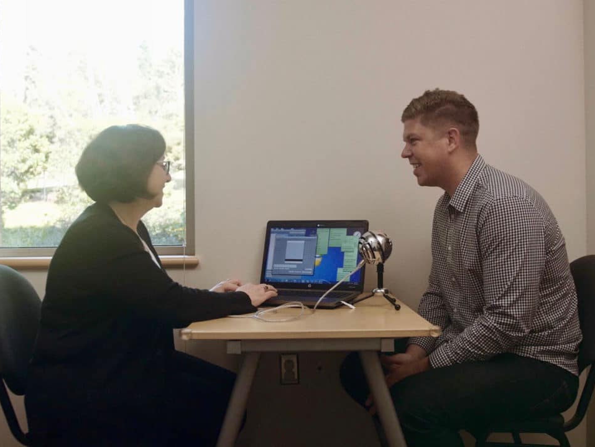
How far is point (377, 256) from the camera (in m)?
1.873
